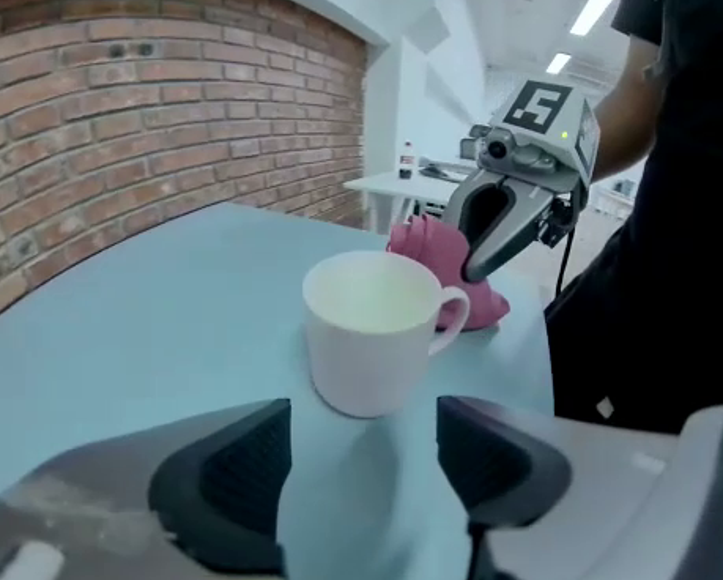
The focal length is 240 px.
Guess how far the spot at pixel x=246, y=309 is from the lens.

24.6cm

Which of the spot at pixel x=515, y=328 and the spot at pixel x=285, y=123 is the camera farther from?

The spot at pixel x=285, y=123

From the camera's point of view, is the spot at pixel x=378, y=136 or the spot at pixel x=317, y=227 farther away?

The spot at pixel x=378, y=136

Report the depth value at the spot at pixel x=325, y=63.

70.2cm

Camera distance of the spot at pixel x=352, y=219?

128.1cm

